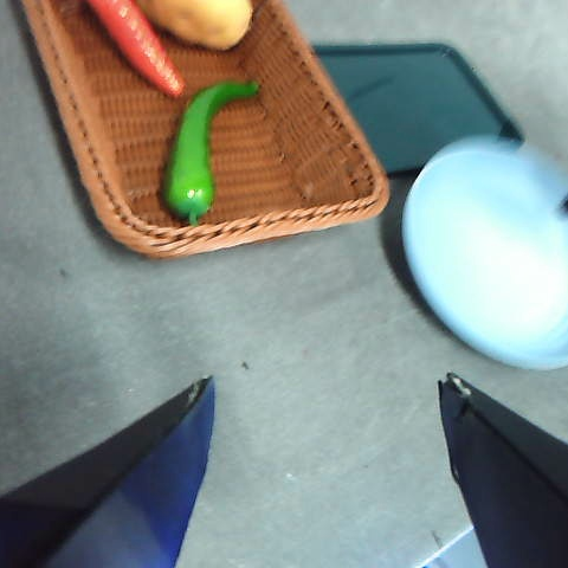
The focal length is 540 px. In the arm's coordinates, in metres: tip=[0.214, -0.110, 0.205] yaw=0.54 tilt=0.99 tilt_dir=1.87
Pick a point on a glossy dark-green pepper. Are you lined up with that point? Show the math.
Glossy dark-green pepper: at (193, 165)
Where the gripper would land, going straight down: (202, 531)
Error right in the picture ~ -0.043 m
Error up in the picture ~ 0.205 m
Picture right, in the arm's axes = (cos(yaw), sin(yaw)) = (cos(0.54), sin(0.54)) = (0.858, 0.514)
Picture up, in the arm's axes = (-sin(yaw), cos(yaw)) = (-0.514, 0.858)
Move = error right * picture right + error up * picture up = -0.043 * (0.858, 0.514) + 0.205 * (-0.514, 0.858) = (-0.142, 0.154) m
Goal = tip + move = (0.214, -0.110) + (-0.142, 0.154) = (0.072, 0.044) m
Length of the move = sqrt((-0.142)**2 + 0.154**2) = 0.209 m
Lined up (within 0.02 m)? 0.209 >= 0.02, so no
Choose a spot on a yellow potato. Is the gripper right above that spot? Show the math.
Yellow potato: at (197, 18)
Where the gripper would land, going straight down: (202, 531)
Error right in the picture ~ -0.060 m
Error up in the picture ~ 0.349 m
Picture right, in the arm's axes = (cos(yaw), sin(yaw)) = (cos(0.54), sin(0.54)) = (0.858, 0.514)
Picture up, in the arm's axes = (-sin(yaw), cos(yaw)) = (-0.514, 0.858)
Move = error right * picture right + error up * picture up = -0.060 * (0.858, 0.514) + 0.349 * (-0.514, 0.858) = (-0.231, 0.269) m
Goal = tip + move = (0.214, -0.110) + (-0.231, 0.269) = (-0.017, 0.159) m
Length of the move = sqrt((-0.231)**2 + 0.269**2) = 0.355 m
Lined up (within 0.02 m)? 0.355 >= 0.02, so no
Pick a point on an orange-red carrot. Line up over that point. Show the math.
Orange-red carrot: at (136, 45)
Where the gripper would land, going straight down: (202, 531)
Error right in the picture ~ -0.096 m
Error up in the picture ~ 0.305 m
Picture right, in the arm's axes = (cos(yaw), sin(yaw)) = (cos(0.54), sin(0.54)) = (0.858, 0.514)
Picture up, in the arm's axes = (-sin(yaw), cos(yaw)) = (-0.514, 0.858)
Move = error right * picture right + error up * picture up = -0.096 * (0.858, 0.514) + 0.305 * (-0.514, 0.858) = (-0.239, 0.212) m
Goal = tip + move = (0.214, -0.110) + (-0.239, 0.212) = (-0.025, 0.102) m
Length of the move = sqrt((-0.239)**2 + 0.212**2) = 0.319 m
Lined up before moving (within 0.02 m)? 0.319 >= 0.02, so no
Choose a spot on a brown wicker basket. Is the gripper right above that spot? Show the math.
Brown wicker basket: at (333, 214)
Where the gripper would land, going straight down: (202, 531)
Error right in the picture ~ 0.048 m
Error up in the picture ~ 0.179 m
Picture right, in the arm's axes = (cos(yaw), sin(yaw)) = (cos(0.54), sin(0.54)) = (0.858, 0.514)
Picture up, in the arm's axes = (-sin(yaw), cos(yaw)) = (-0.514, 0.858)
Move = error right * picture right + error up * picture up = 0.048 * (0.858, 0.514) + 0.179 * (-0.514, 0.858) = (-0.051, 0.178) m
Goal = tip + move = (0.214, -0.110) + (-0.051, 0.178) = (0.163, 0.068) m
Length of the move = sqrt((-0.051)**2 + 0.178**2) = 0.185 m
Lined up (within 0.02 m)? 0.185 >= 0.02, so no
